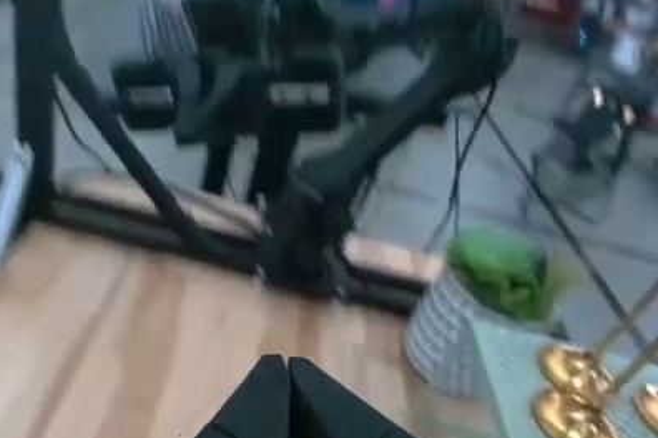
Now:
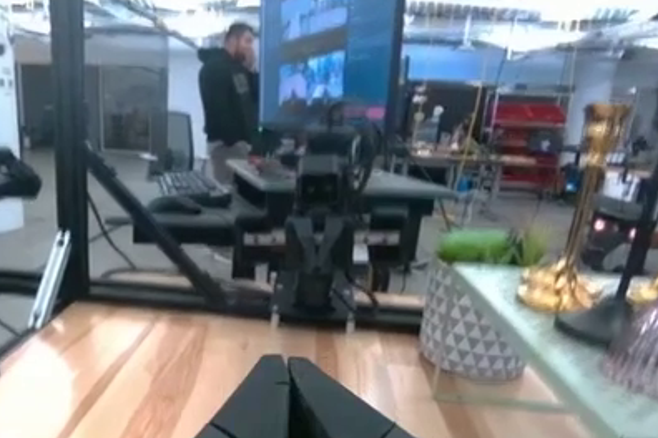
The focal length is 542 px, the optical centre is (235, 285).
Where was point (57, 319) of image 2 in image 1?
[12, 257]
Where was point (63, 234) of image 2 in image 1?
[23, 147]
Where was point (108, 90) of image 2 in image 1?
out of view
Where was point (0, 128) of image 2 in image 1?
out of view
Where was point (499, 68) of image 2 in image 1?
out of view
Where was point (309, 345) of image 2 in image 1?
[292, 324]
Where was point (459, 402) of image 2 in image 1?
[430, 429]
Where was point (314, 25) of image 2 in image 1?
out of view
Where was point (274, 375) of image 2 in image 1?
on the gripper
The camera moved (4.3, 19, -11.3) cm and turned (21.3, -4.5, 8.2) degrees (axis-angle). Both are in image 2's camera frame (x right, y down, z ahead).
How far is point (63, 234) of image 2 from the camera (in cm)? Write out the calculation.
Match in image 1: (23, 147)
Lens distortion: small
With the camera's turn undone = (23, 147) rotated by (-21.3, 4.5, -8.2) degrees = (71, 379)
Shift in y = 379 - 234 = 145 px
Pixels from centre = 379 - 285 = 94 px
Depth = (focal length * move down - pixels from centre * move ahead) / shift = (542 * 19 - 94 * (-11.3)) / 145 = (10298 - (-1062.2)) / 145 = 11360.2 / 145 = 78.3 cm
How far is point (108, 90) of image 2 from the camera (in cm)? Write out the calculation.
Match in image 1: out of view, so can't triangulate
Depth ~ 459.3 cm
